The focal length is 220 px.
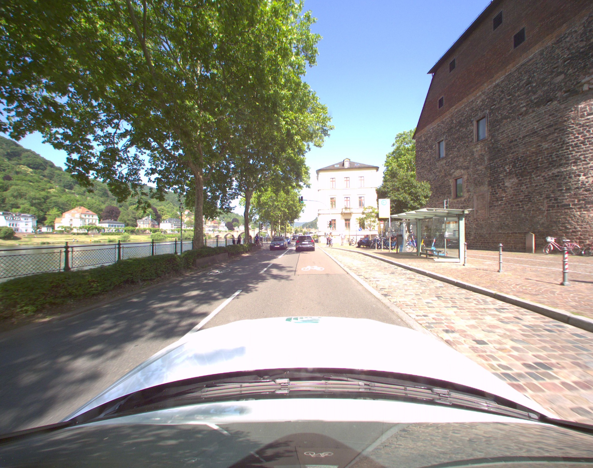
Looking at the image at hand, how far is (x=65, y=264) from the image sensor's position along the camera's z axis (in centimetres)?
899

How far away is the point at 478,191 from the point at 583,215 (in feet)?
24.0

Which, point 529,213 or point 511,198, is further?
point 511,198

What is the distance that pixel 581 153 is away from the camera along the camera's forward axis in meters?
13.3

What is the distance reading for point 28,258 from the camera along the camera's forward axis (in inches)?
307

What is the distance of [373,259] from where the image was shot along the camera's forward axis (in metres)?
12.4

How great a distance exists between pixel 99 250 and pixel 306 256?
11.1 meters

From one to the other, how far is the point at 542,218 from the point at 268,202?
37.8m

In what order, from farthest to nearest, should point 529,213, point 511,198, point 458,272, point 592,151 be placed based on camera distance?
point 511,198 > point 529,213 > point 592,151 > point 458,272

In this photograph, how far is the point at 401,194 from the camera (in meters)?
16.7

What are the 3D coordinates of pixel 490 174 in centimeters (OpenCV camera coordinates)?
(1608, -491, 1883)

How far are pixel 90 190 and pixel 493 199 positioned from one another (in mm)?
28780

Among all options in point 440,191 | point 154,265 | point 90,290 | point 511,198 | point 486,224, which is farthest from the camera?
point 440,191

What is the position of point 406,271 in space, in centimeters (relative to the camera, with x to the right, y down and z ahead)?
(396, 144, 831)

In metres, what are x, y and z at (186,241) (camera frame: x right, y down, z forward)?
(-9.34, 0.69, 18.15)

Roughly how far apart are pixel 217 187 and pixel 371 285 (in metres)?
21.0

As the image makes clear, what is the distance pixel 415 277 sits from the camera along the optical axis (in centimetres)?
735

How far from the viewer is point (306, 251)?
20202 mm

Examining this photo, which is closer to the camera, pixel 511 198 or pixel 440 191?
pixel 511 198

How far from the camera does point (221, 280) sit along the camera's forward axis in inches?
312

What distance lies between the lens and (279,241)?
2457cm

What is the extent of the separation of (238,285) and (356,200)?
125 feet
